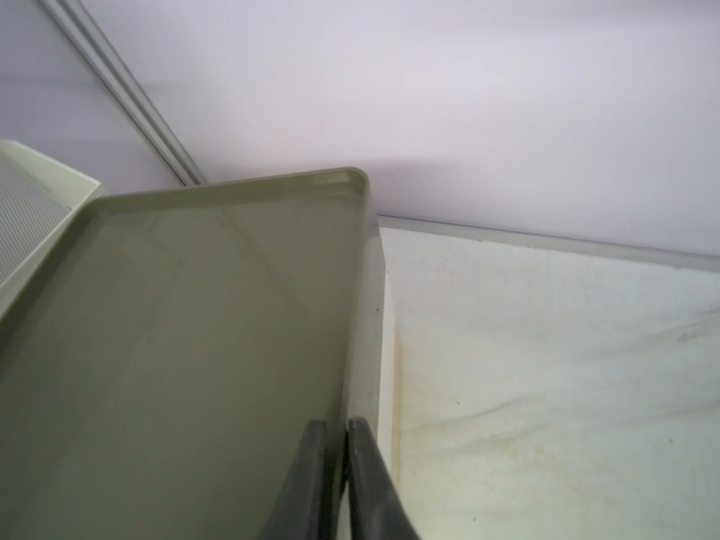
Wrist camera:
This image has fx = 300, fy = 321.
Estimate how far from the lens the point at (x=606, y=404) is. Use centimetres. 27.4 centimetres
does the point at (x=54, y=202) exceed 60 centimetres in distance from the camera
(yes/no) no
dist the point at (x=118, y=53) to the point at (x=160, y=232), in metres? 0.374 metres
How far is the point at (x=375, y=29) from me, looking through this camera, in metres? 0.259 metres
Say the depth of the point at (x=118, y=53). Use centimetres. 36.7 centimetres
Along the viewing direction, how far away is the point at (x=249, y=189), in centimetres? 16.6 centimetres
